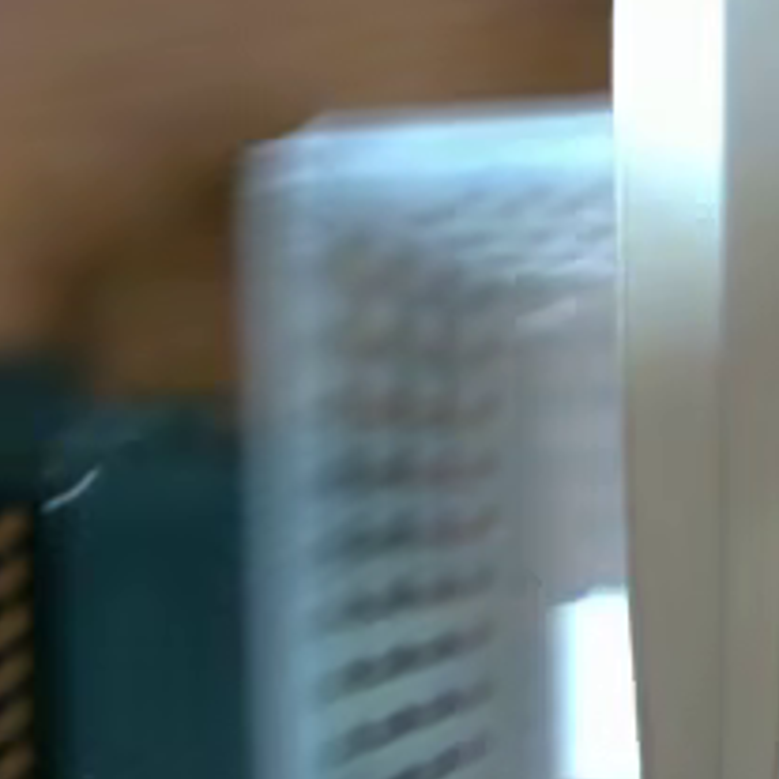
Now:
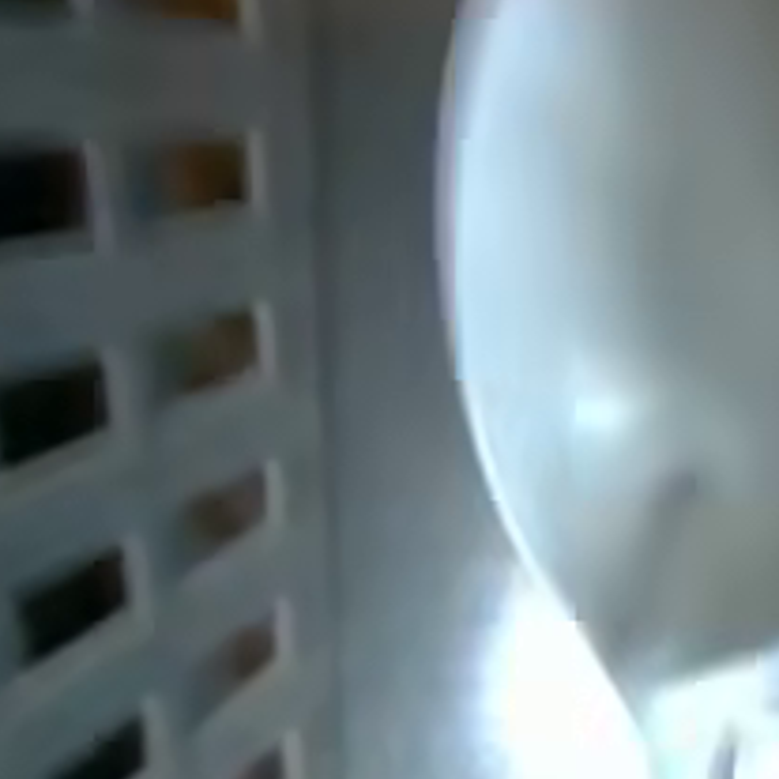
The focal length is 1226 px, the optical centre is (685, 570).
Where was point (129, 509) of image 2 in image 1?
out of view
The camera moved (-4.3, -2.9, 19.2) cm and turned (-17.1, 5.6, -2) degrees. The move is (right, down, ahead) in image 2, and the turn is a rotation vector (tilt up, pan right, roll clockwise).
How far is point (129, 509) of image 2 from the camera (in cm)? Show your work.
Match in image 1: out of view, so can't triangulate
Depth by eye ~ 8.8 cm
